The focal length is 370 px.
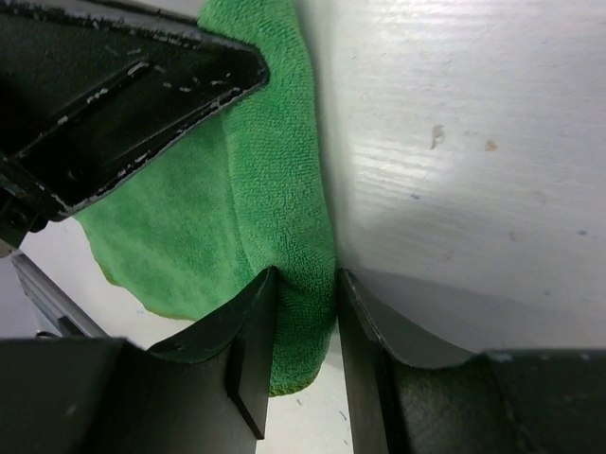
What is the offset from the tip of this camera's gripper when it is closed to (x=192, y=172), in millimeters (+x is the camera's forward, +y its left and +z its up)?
(31, 56, 47)

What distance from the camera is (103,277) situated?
0.351 metres

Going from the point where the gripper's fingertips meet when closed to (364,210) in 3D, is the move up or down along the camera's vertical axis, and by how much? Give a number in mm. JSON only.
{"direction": "up", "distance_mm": 26}

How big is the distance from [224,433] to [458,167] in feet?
0.297

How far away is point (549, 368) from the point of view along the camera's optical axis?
0.032 m

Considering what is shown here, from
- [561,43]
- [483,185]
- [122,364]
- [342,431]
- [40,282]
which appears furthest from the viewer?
[40,282]

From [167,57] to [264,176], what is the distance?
0.049 m

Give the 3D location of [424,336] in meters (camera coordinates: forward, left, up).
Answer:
(0.081, -0.025, -0.023)

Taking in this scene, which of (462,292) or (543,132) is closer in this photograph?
(543,132)

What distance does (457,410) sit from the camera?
3.9cm

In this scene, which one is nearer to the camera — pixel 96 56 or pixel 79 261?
pixel 96 56

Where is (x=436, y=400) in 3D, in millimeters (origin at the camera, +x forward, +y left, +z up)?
(45, -15, -20)

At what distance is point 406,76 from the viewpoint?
0.109 metres

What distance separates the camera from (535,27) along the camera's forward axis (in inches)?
3.39

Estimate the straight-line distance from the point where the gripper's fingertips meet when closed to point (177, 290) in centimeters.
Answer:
13.2

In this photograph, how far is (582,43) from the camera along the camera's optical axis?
3.22 inches

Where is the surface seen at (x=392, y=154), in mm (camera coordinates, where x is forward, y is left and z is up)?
(120, -26, 25)

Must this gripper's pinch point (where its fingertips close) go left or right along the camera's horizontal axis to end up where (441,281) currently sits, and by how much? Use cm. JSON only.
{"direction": "right", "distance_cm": 4.5}

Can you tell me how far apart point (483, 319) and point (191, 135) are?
136 mm

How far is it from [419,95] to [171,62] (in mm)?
76

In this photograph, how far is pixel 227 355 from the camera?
6.9 cm

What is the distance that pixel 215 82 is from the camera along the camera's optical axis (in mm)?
120

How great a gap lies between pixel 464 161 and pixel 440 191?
1.2cm

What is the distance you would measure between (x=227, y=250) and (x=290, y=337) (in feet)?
0.207

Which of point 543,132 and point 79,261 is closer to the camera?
point 543,132

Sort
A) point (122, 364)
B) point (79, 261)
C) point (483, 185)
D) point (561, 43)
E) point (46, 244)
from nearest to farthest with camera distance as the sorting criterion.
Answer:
point (122, 364), point (561, 43), point (483, 185), point (79, 261), point (46, 244)

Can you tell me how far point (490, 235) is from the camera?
0.356 ft
